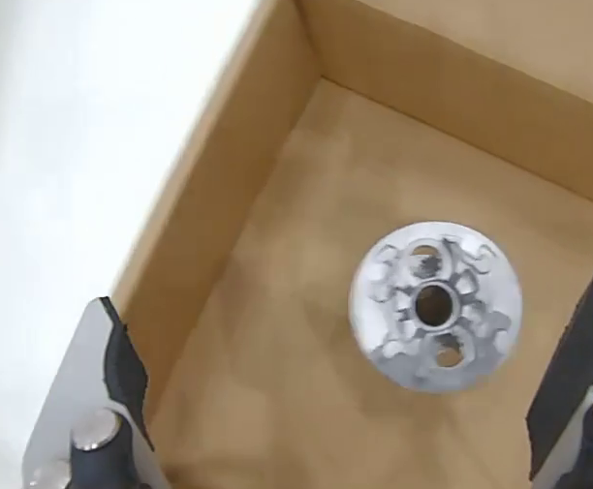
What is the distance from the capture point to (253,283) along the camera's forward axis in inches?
9.31

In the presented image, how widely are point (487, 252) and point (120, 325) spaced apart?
11.6 centimetres

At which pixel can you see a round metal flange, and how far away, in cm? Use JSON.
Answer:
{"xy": [436, 304], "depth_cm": 16.1}

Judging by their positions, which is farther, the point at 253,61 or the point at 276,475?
the point at 276,475

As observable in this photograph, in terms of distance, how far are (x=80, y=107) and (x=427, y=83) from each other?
186mm

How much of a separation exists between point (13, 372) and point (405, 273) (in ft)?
0.714

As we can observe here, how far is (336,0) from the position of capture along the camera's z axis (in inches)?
6.29

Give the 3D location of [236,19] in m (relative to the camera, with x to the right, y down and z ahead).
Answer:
(-0.031, -0.113, 0.241)

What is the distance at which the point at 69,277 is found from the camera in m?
0.259

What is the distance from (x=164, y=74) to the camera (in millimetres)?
250

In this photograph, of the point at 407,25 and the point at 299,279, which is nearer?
the point at 407,25

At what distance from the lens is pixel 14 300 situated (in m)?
0.266

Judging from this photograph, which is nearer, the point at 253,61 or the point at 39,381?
the point at 253,61

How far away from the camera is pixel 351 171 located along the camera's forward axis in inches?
8.99

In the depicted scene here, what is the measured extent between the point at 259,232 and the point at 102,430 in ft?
0.510

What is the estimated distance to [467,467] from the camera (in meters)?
0.204

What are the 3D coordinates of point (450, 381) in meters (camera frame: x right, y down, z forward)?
(0.054, 0.049, 0.158)

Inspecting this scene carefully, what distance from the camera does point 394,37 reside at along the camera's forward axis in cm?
16.5
